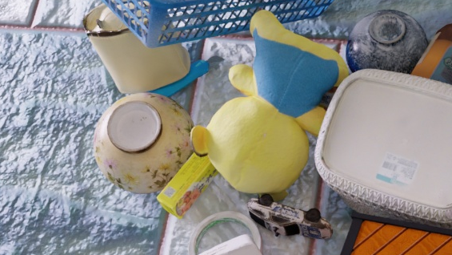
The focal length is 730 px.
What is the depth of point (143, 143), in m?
0.941
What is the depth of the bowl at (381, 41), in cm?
99.0
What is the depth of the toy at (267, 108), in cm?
89.7
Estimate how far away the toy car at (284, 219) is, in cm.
91.6
